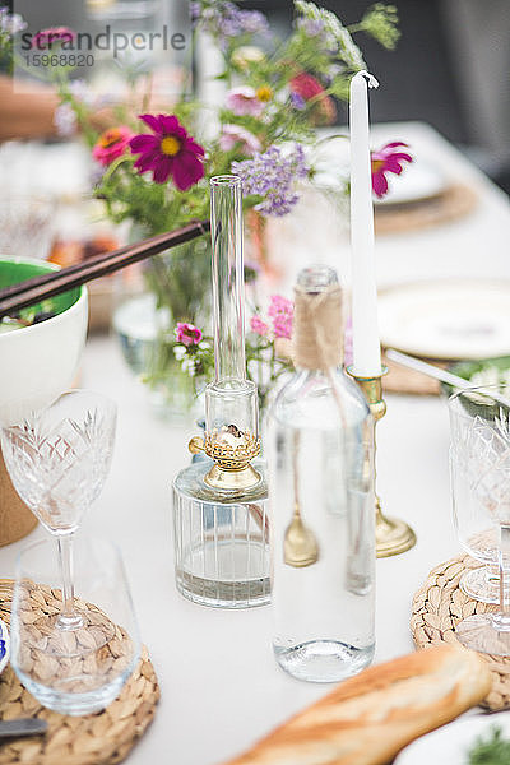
**Question:** In this picture, how far from the camera is the clear glass bottle located at <320, 499>? (in feet) Leave out the unit.
**Answer:** 3.9

**Question:** To pick up the clear glass bottle located at <320, 499>, how wide is it across? (in feet) Leave out the unit.
**Answer:** 0.2

**Question:** What depth would a depth sensor at the camera report for the white taper candle located at <362, 235>? (in feet) Leave out the unit.
**Answer:** 4.3

**Question:** which is bigger between the brass candlestick holder located at <383, 524> and the clear glass bottle located at <320, 499>
**Answer:** clear glass bottle

